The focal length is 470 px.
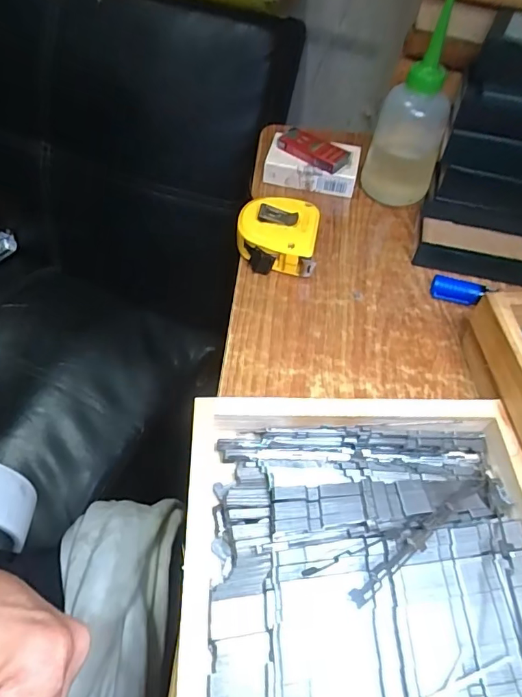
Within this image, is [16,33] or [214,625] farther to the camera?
[16,33]

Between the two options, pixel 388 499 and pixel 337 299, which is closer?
pixel 388 499

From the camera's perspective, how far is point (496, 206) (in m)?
0.426

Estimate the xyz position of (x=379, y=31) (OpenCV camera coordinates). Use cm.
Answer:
(15.5, -41.7, 62.7)

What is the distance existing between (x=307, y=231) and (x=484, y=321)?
6.11 inches

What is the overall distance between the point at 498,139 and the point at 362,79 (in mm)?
350

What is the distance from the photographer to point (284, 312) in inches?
14.84

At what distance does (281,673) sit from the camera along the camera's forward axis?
0.220 m

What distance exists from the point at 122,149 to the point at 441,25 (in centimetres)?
64.0

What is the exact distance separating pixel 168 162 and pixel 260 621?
30.01 inches

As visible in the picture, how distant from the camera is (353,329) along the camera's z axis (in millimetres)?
371

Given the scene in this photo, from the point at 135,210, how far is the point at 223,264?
0.170 metres

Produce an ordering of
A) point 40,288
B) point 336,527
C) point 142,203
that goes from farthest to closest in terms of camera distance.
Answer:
1. point 40,288
2. point 142,203
3. point 336,527

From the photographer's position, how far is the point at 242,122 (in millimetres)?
691

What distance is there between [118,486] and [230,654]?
478 millimetres

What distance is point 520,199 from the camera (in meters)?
0.416

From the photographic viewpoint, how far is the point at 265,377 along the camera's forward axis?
33.8cm

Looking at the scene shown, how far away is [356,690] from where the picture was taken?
0.216 meters

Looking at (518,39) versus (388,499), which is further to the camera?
(518,39)

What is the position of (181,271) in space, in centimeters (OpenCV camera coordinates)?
(-14.6, -14.2, 86.7)

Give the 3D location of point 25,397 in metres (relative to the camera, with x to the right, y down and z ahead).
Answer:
(-0.356, 0.073, 0.712)

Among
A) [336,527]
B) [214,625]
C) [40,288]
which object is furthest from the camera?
[40,288]

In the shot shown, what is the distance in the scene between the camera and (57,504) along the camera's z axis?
2.106 ft
